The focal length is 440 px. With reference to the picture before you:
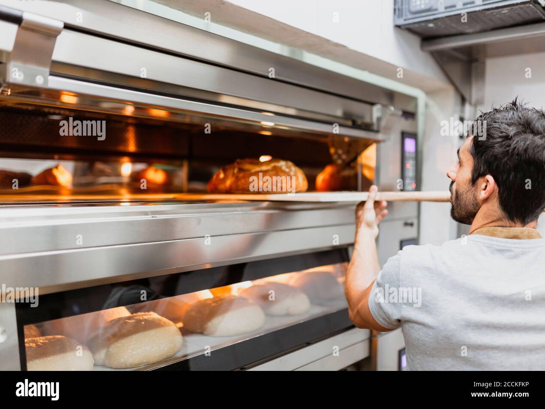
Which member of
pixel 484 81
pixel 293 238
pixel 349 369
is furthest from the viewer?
pixel 484 81

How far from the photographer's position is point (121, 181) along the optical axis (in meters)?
1.31

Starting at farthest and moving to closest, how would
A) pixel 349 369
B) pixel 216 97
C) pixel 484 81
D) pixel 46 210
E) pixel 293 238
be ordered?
pixel 484 81 → pixel 349 369 → pixel 293 238 → pixel 216 97 → pixel 46 210

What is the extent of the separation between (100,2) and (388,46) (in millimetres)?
921

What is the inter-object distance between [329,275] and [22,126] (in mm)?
974

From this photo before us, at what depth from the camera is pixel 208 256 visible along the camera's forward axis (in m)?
1.03

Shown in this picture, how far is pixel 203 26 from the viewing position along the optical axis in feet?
3.49

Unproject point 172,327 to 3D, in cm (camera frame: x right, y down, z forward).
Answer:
(-23, 29, 103)

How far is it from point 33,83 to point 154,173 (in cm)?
67

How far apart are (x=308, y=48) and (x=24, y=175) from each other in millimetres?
842

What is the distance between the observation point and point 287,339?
1.21 metres

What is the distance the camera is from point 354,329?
1.45 m

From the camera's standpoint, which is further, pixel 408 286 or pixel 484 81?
pixel 484 81

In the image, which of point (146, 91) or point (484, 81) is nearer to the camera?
point (146, 91)

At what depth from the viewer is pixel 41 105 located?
898 mm

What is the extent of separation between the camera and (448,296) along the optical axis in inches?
30.9

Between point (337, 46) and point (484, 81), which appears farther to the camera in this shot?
point (484, 81)

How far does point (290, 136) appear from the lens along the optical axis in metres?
1.44

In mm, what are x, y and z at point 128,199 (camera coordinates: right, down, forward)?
(-359, -12, 1094)

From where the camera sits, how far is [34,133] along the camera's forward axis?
110 centimetres

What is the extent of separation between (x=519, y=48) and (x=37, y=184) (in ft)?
5.51

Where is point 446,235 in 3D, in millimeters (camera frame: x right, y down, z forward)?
(733, 128, 1851)

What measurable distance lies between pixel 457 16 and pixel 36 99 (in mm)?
1201
